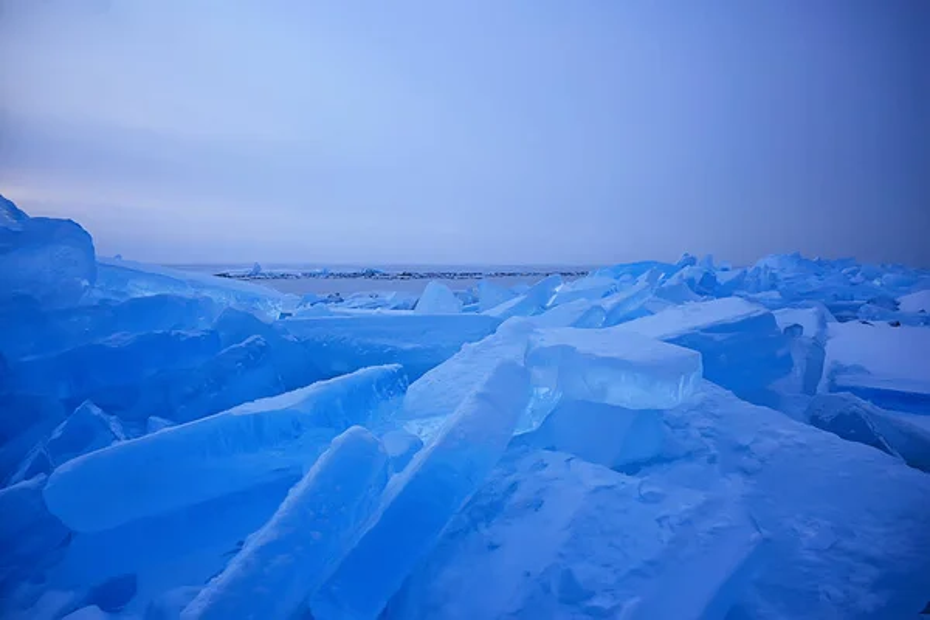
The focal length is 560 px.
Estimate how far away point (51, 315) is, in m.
2.007
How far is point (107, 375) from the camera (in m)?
1.990
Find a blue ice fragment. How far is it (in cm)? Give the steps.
Pixel: (216, 453)
Endpoints: (51, 509), (405, 385)
Apparent span = sqrt((405 - 51)^2 + (509 - 385)^2) = 375 px
True span ≈ 115.0 cm
Distance from the camera = focal length * true span / apparent span = 560 * 115.0 / 375 = 171.7 cm
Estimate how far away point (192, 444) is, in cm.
169.9
